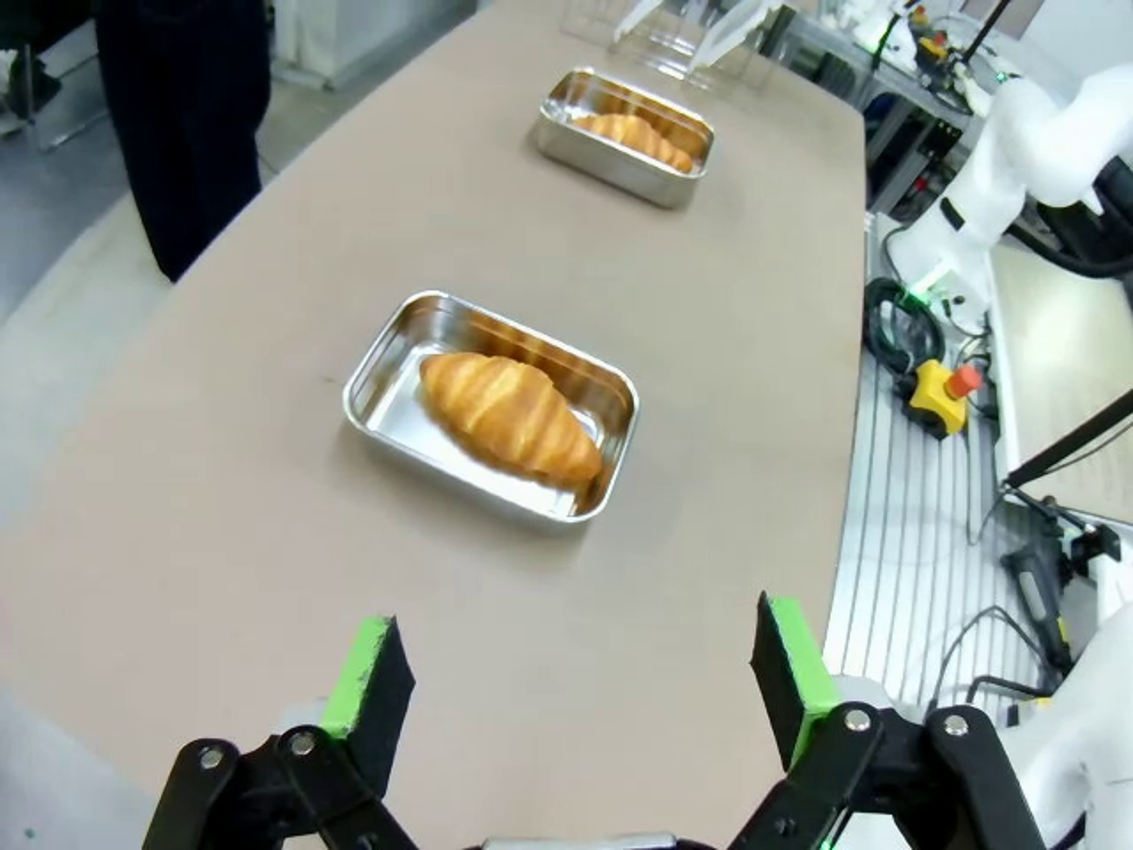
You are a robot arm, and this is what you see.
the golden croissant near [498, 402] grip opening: 7.5 centimeters.
